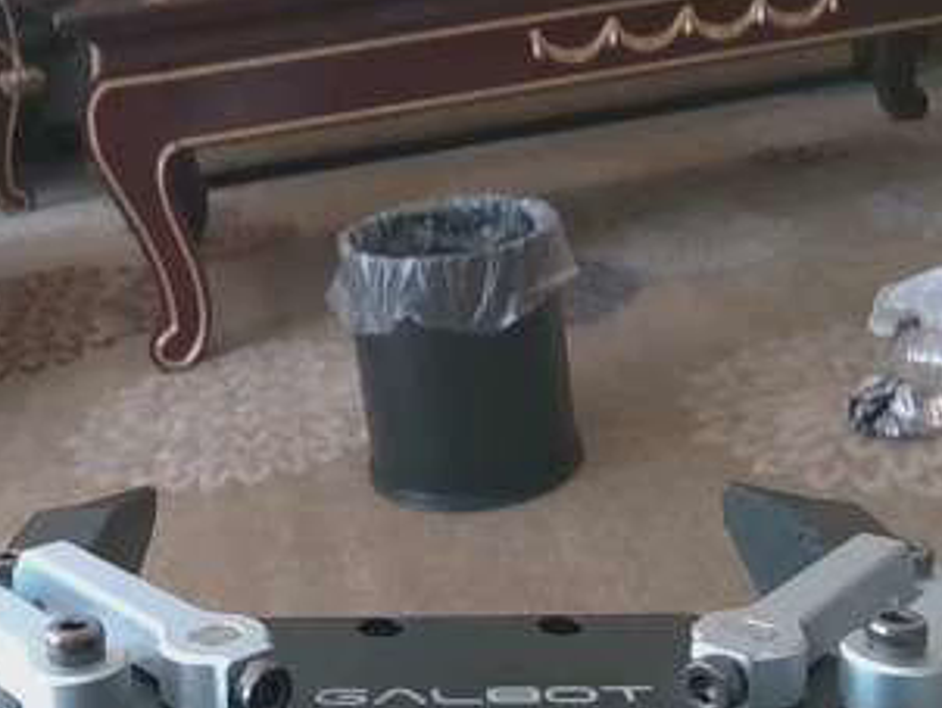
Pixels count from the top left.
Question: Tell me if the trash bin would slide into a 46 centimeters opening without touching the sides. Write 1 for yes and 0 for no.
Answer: 1

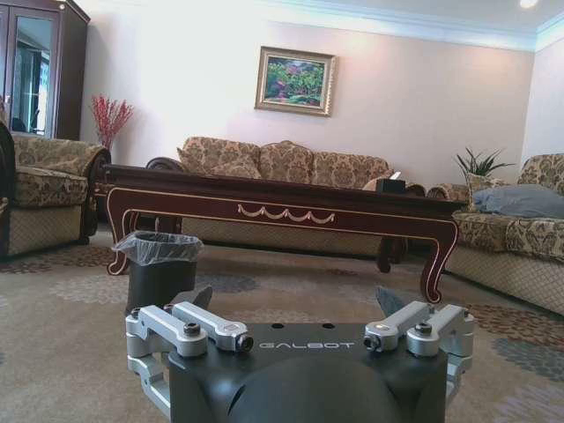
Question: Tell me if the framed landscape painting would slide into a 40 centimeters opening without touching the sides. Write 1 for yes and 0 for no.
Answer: 0

